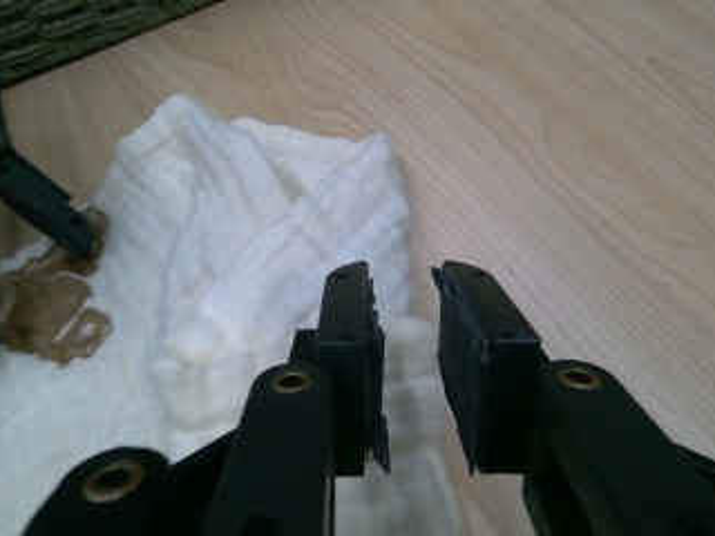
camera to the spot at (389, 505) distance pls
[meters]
The spot at (389, 505) has a depth from the camera of 0.134 meters.
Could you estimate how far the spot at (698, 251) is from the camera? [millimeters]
The estimated depth of the spot at (698, 251) from the camera is 164 millimeters.
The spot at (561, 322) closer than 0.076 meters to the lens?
No
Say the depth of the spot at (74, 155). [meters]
Measured from the camera, the spot at (74, 155) is 0.227 meters away.
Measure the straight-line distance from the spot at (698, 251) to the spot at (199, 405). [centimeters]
From the spot at (698, 251) to the spot at (199, 405) it is 17.1 centimeters.
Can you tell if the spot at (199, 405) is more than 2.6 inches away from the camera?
Yes
